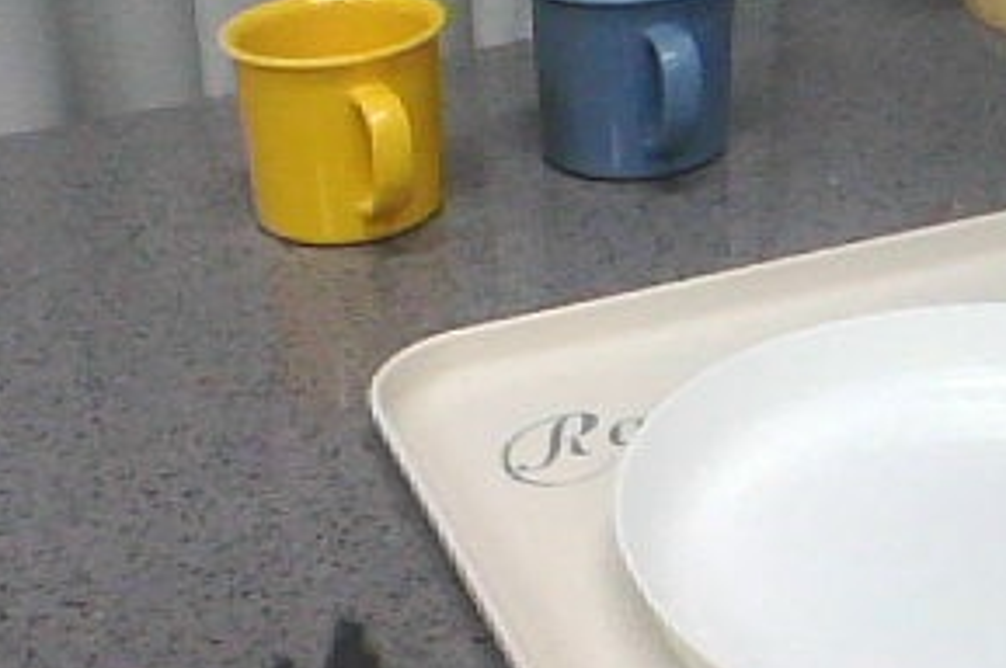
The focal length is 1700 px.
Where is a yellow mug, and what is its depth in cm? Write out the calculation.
Pixel: (304, 50)
Edge pixels: (241, 114), (440, 114)
Span in pixels = 440 - 241 = 199 px
True span ≈ 6.9 cm
Depth = focal length * true span / span in pixels = 1700 * 6.9 / 199 = 58.9 cm
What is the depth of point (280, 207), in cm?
59.8
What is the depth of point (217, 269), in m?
0.586
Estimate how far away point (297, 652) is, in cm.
39.2
